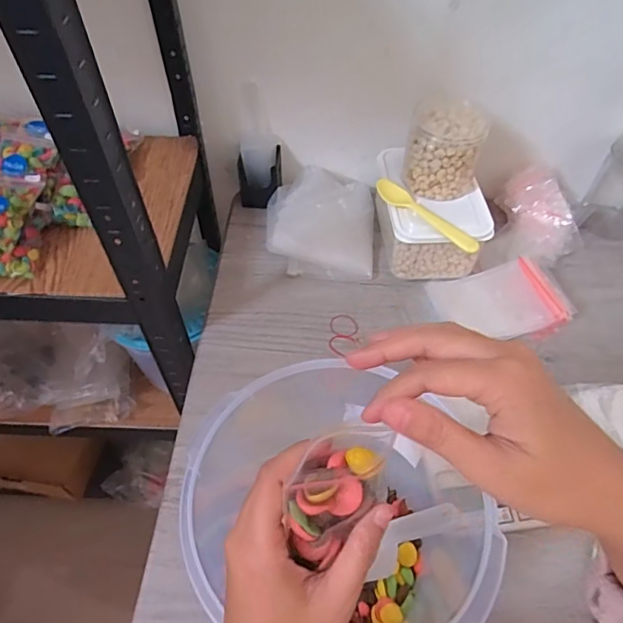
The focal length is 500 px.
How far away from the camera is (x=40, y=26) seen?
32.0cm

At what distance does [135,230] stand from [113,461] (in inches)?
35.75

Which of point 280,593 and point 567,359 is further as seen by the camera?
point 567,359

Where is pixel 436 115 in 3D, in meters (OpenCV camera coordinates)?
(0.159, -0.250, 0.633)

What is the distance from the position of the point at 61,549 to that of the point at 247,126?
63.46 inches

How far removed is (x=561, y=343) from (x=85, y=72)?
601 millimetres

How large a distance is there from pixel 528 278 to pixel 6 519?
1.699 metres

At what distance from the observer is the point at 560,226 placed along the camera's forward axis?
72.6 cm

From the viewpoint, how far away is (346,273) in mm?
694

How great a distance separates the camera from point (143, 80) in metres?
0.688

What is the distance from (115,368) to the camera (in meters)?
0.851

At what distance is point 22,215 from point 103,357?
32.6cm

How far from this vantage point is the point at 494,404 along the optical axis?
0.209 meters

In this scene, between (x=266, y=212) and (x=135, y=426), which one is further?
(x=135, y=426)

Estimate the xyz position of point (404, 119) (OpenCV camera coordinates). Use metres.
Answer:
(0.132, -0.272, 0.705)

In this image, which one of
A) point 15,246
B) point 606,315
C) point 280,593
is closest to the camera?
point 280,593

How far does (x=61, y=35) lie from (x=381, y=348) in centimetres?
29.9

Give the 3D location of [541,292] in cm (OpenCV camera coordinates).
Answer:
(29.9, -2.4, 64.5)

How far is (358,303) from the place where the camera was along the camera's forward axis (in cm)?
67.2

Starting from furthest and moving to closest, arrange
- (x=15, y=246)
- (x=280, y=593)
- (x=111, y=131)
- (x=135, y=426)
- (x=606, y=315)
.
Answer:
(x=135, y=426)
(x=606, y=315)
(x=15, y=246)
(x=111, y=131)
(x=280, y=593)

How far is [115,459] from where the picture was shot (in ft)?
3.975

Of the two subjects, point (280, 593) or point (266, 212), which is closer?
point (280, 593)

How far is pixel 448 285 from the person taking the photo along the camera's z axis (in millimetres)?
679
